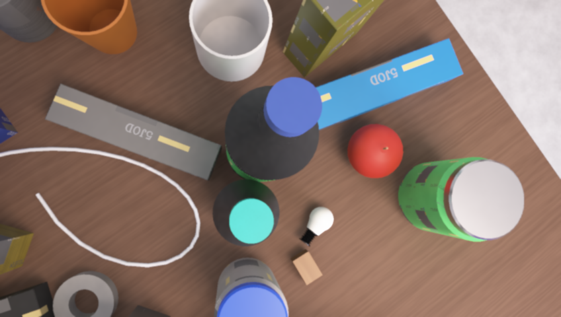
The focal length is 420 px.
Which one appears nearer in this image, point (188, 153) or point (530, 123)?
point (188, 153)

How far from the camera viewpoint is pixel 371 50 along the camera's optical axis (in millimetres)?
548

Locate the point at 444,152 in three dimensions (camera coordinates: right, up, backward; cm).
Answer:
(21.4, 0.7, -55.1)

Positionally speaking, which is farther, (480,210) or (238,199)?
(480,210)

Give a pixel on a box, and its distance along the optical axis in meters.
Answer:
(133, 132), 0.467 meters

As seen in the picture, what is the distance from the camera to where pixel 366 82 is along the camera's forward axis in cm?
50.5

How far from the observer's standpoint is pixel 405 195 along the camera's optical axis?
0.510 metres

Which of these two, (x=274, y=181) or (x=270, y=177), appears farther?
(x=274, y=181)

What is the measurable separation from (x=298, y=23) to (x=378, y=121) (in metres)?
0.180

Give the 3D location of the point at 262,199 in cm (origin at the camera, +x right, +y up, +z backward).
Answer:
(-1.4, -3.3, -34.7)

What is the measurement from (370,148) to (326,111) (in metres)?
0.067

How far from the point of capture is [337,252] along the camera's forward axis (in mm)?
525

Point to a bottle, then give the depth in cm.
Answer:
(272, 133), 25.1 cm

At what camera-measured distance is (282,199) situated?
0.521m

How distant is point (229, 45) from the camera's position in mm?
522

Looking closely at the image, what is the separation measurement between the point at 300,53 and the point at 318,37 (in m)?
0.070

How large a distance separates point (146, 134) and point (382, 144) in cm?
26.5

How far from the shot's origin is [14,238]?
17.37 inches

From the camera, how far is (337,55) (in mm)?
542
